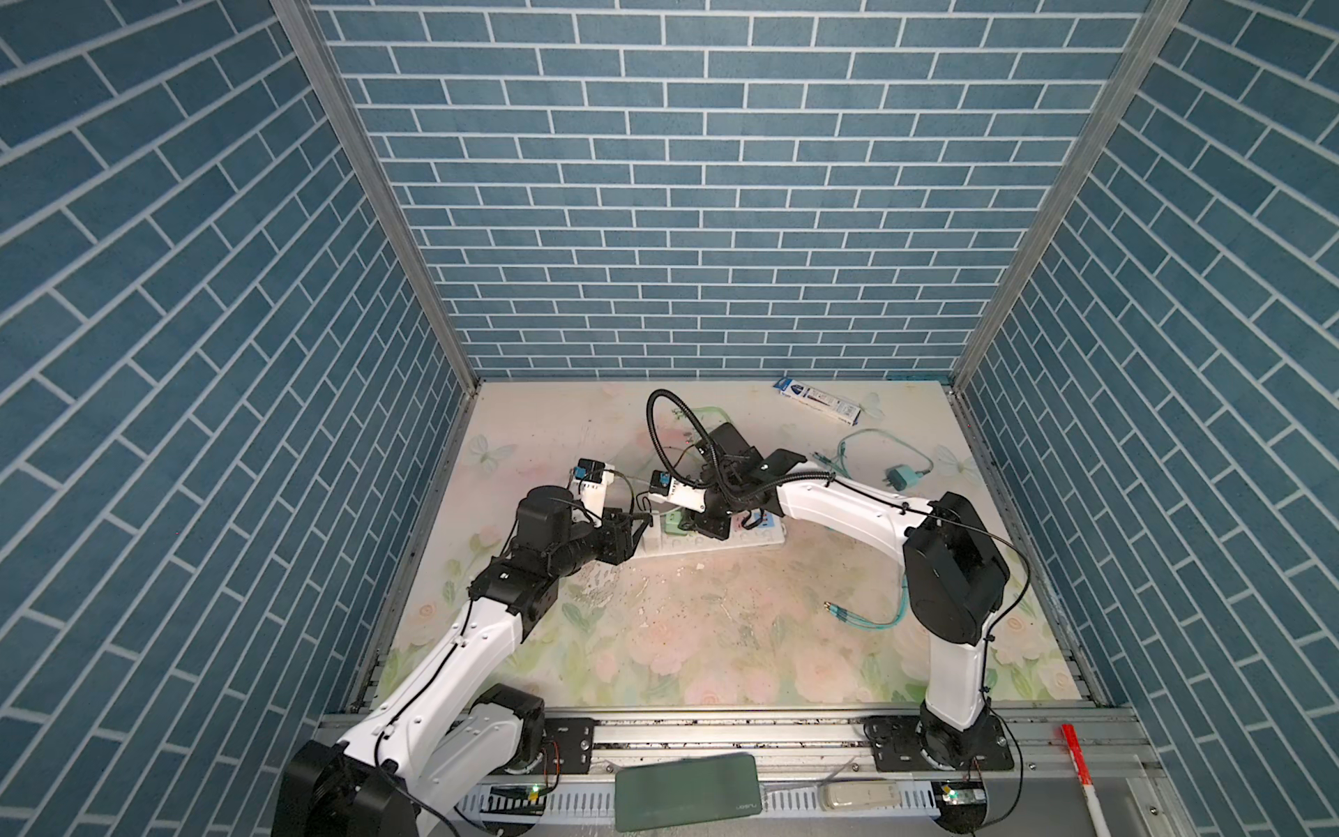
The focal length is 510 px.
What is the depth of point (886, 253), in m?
1.024
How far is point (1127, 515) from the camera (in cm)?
78.6
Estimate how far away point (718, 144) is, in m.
0.863
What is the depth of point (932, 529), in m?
0.545
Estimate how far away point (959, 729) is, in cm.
63.2
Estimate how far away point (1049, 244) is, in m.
0.975
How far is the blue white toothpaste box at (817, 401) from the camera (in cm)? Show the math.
Edges: (774, 385), (860, 417)
True size ~ 20.8 cm
Size in the image = sqrt((860 - 774)**2 + (417 - 385)**2) = 92 px
Distance = focal length * true size / size in the image = 510 * 20.8 / 92 = 115.3 cm
